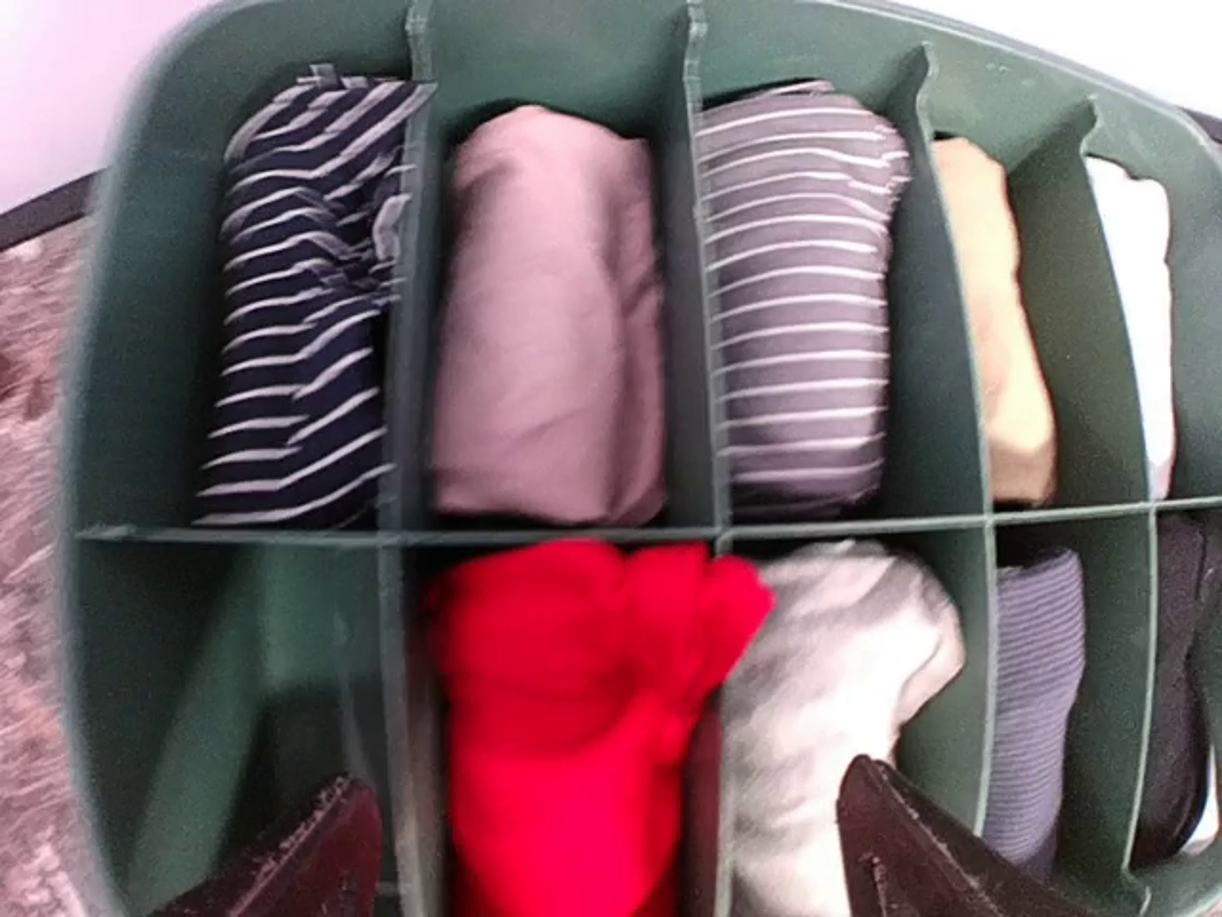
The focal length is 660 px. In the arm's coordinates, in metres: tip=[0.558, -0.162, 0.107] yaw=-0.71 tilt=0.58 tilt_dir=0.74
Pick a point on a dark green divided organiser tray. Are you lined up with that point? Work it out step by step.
Dark green divided organiser tray: at (249, 667)
Spot straight below the gripper: (599, 764)
Offset right in the picture ≈ -0.094 m
Offset up in the picture ≈ 0.009 m
Picture right, in the arm's axes = (cos(yaw), sin(yaw)) = (cos(-0.71), sin(-0.71)) = (0.758, -0.652)
Picture up, in the arm's axes = (-sin(yaw), cos(yaw)) = (0.652, 0.758)
Move = offset right × picture right + offset up × picture up = -0.094 × (0.758, -0.652) + 0.009 × (0.652, 0.758) = (-0.065, 0.068) m
New position = tip + move = (0.558, -0.162) + (-0.065, 0.068) = (0.493, -0.094) m
Distance to move = √((-0.065)² + 0.068²) = 0.094 m
Lined up (within 0.02 m)? 0.094 ≥ 0.02, so no
